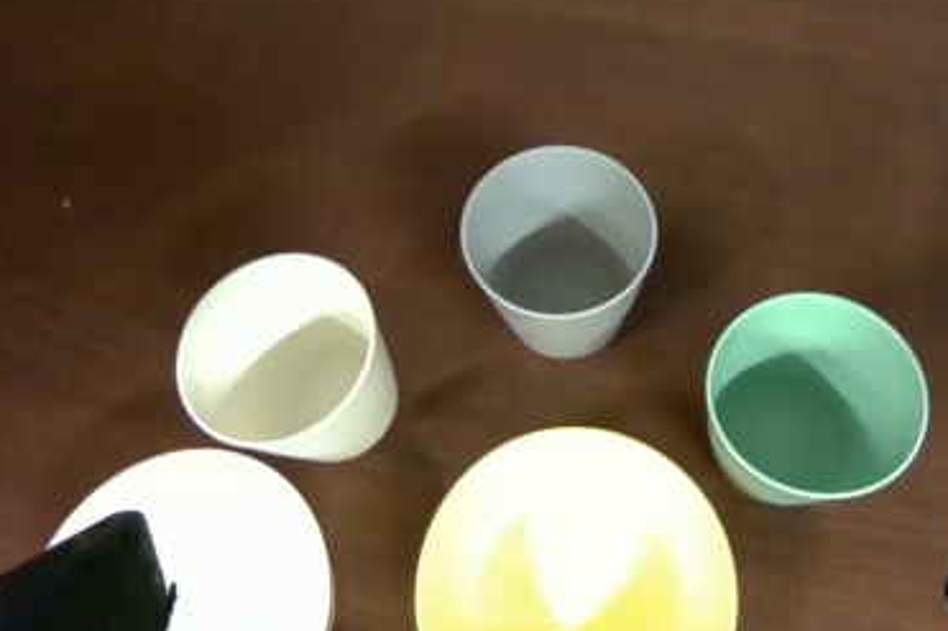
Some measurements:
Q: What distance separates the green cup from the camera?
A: It's roughly 37.3 cm from the lens.
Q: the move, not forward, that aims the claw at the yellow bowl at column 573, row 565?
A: Move 0.3 cm right and 20.1 cm down.
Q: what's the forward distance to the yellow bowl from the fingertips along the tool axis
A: That'd be 19.0 cm.
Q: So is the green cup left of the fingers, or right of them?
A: Easy: right.
